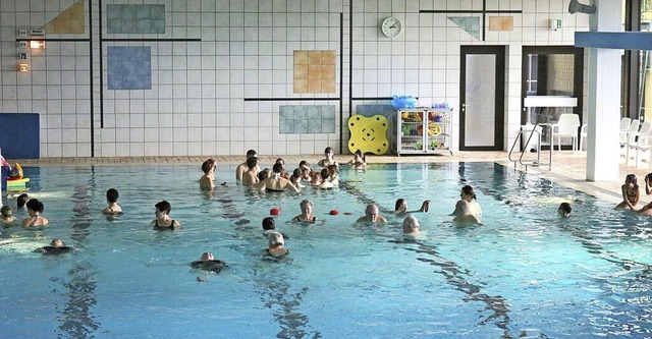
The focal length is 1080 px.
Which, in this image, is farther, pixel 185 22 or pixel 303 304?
pixel 185 22

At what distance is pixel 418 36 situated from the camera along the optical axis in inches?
906

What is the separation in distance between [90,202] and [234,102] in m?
6.60

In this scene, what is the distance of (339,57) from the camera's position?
74.8ft

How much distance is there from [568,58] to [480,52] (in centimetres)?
204

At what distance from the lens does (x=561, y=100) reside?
77.7ft

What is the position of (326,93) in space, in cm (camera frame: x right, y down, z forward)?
(1, -162, 2291)

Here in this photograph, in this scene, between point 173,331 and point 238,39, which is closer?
point 173,331

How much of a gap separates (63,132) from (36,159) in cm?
79

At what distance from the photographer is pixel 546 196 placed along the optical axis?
1703 cm

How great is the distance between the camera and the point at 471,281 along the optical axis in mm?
10992

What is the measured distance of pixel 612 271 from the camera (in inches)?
453

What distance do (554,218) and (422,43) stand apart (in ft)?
28.8

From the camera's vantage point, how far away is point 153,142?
22.5 meters

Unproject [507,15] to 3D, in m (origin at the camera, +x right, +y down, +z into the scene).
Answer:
(3.90, -3.30, 23.09)

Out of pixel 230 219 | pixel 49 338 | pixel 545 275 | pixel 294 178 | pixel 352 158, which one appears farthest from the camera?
pixel 352 158

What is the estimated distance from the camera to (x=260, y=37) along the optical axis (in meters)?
22.5

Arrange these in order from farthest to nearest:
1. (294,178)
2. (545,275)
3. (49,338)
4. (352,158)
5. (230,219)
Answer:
(352,158) > (294,178) > (230,219) > (545,275) > (49,338)

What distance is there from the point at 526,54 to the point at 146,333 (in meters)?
16.1

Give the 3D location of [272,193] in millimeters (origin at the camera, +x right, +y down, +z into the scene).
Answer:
(-863, 395, 17391)

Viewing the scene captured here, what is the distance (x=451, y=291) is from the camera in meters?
10.5

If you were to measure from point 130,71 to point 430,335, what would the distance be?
47.7ft
